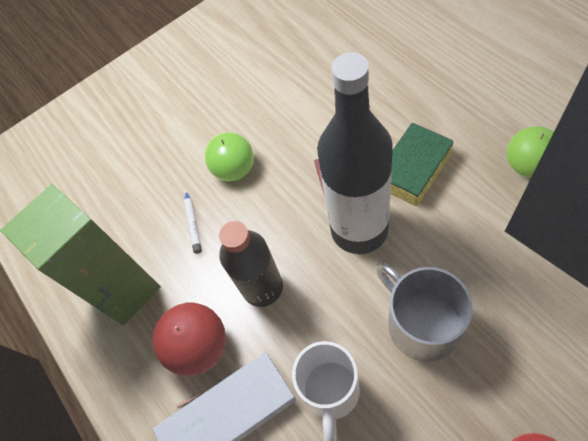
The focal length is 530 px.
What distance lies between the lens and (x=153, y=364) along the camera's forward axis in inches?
25.71

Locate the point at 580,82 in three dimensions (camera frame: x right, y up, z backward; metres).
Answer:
(0.180, 0.087, -0.334)

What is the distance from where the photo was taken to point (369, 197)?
555 mm

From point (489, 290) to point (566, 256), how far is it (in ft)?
0.547

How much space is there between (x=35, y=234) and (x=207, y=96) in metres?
0.395

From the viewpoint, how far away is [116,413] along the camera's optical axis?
632 millimetres

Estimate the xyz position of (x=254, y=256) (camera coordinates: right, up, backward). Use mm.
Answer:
(-41, -38, -563)

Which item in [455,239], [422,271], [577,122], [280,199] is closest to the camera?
[577,122]

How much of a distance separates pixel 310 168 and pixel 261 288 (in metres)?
0.214

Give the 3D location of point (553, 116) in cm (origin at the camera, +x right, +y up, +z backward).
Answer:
(36.0, 14.5, -73.6)

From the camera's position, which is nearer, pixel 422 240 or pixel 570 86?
pixel 422 240

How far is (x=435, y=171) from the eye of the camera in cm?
69.4

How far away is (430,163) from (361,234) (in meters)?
0.147

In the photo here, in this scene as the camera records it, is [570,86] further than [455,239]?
Yes

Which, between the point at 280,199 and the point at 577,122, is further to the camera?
the point at 280,199

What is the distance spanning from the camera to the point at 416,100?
0.780 meters

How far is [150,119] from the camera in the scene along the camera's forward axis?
832mm

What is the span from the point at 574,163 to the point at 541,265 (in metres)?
0.288

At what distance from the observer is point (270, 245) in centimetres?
70.5

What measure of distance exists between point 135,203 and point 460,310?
18.31 inches

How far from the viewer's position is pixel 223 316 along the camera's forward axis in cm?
66.9

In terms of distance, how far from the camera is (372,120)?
0.490 m

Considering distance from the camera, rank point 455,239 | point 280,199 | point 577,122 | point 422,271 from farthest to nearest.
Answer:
point 280,199, point 455,239, point 422,271, point 577,122
